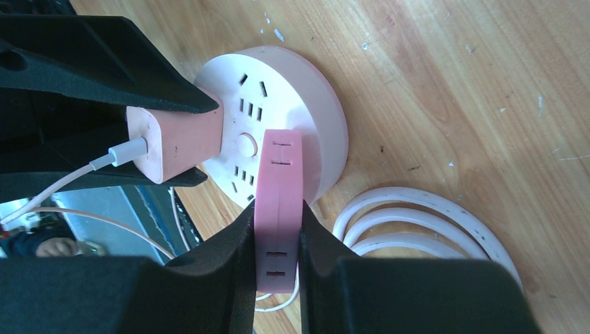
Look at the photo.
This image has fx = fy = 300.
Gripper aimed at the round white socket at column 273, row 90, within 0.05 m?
Yes.
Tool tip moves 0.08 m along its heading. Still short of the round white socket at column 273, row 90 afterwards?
No.
